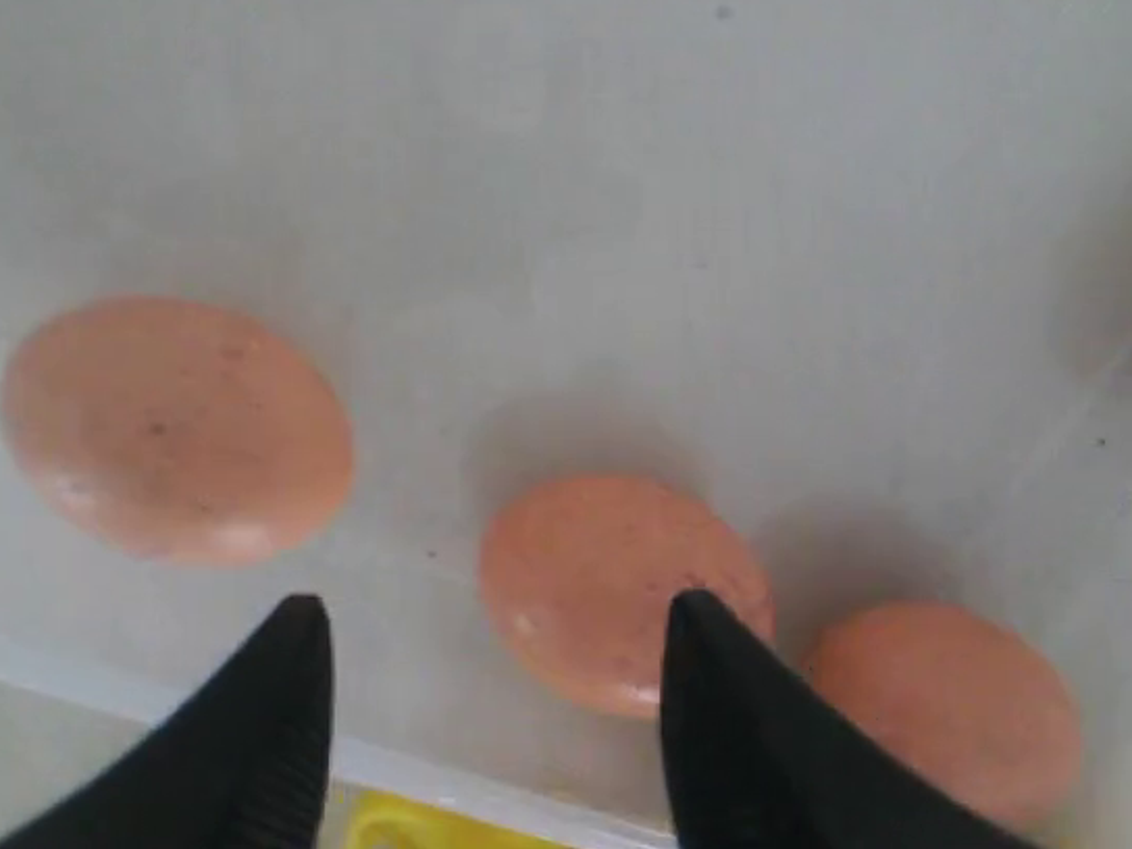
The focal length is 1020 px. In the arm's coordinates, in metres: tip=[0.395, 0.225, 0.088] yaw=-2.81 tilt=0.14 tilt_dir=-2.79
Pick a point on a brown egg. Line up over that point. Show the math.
Brown egg: at (165, 421)
Where the gripper would land: (434, 400)
Offset right in the image ≈ -0.044 m
Offset up in the image ≈ 0.012 m, ignoring height (the point only appears below the landing spot because of the viewpoint)
Image right, in the arm's axes = (cos(yaw), sin(yaw)) = (cos(-2.81), sin(-2.81)) = (-0.946, -0.326)
Image up, in the arm's axes = (-sin(yaw), cos(yaw)) = (0.326, -0.946)
Move = offset right * image right + offset up * image up = -0.044 * (-0.946, -0.326) + 0.012 * (0.326, -0.946) = (0.046, 0.003) m
New position = tip + move = (0.395, 0.225) + (0.046, 0.003) = (0.441, 0.228) m
Distance to move = sqrt(0.046^2 + 0.003^2) = 0.046 m
Lined up to begin with (within 0.02 m)? 0.046 >= 0.02, so no
